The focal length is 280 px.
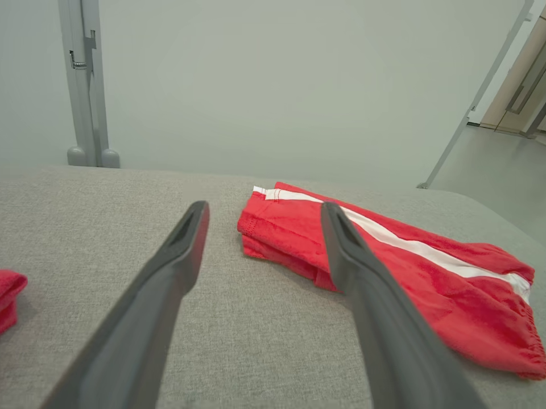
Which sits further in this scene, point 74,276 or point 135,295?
point 74,276

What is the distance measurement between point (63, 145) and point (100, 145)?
71mm

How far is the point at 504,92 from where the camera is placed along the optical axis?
8.710 ft

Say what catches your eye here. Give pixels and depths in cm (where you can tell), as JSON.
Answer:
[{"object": "garment", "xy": [391, 267]}, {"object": "grey post", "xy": [85, 85], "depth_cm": 50.4}]

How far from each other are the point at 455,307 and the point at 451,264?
51 millimetres

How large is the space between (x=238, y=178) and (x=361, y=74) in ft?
1.411

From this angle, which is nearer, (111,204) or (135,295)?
(135,295)

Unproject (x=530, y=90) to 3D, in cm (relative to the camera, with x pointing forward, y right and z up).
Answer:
(265.5, 249.0, 110.4)

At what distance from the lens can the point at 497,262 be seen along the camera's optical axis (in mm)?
278

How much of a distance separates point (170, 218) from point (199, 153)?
40.2cm

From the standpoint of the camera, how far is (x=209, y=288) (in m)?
0.222

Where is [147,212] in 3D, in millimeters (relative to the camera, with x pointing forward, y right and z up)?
(280, -132, -8)

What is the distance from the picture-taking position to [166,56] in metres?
0.516

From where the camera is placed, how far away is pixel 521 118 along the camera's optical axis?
2.836 meters

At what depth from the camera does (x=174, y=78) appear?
54.2 cm

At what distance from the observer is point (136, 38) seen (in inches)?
19.15

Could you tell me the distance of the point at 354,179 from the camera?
0.804m

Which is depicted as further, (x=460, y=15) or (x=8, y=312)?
(x=460, y=15)
